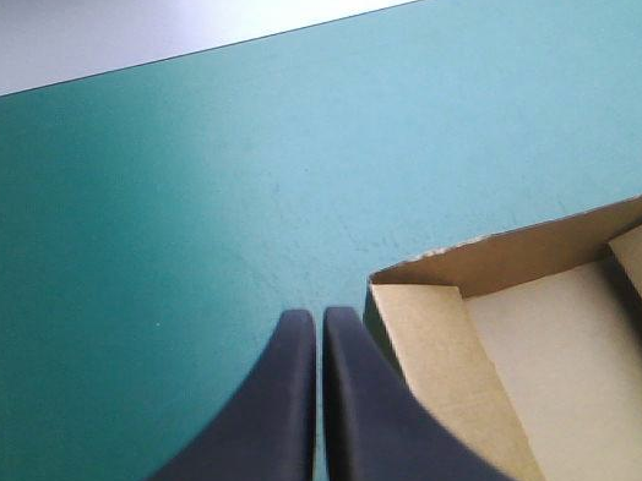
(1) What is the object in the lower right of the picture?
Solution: It is an open cardboard box.
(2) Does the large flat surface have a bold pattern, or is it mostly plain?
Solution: mostly plain
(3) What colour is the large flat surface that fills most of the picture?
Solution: The surface is teal green.
(4) What's the camera's distance to the surface at (203, 447)? Use a full sentence.
Solution: The estimated depth of the surface at (203, 447) from the camera is 74 millimeters.
